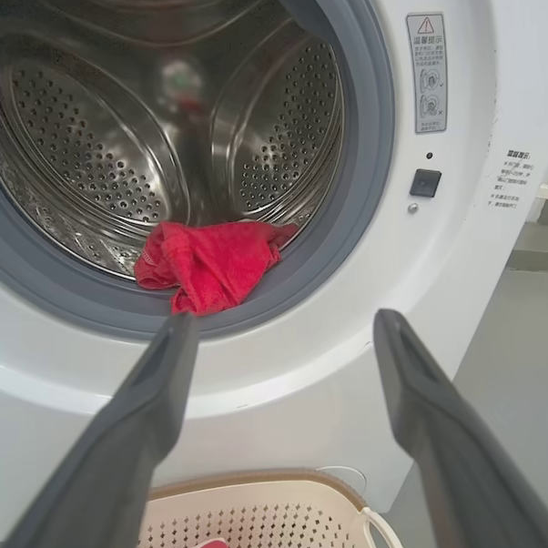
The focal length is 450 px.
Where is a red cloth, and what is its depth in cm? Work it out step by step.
Location: (213, 259)
Edges: (135, 269), (270, 267)
Size in the image = √((270 - 135)² + (269 - 267)²) = 135 px
Actual size ≈ 11.8 cm
Distance from the camera = focal length × actual size / size in the image = 450 × 11.8 / 135 = 39.3 cm
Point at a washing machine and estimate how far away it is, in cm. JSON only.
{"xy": [298, 126], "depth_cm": 68.4}
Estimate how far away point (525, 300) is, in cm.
129.5
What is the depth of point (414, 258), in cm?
39.0
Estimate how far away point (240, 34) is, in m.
0.586
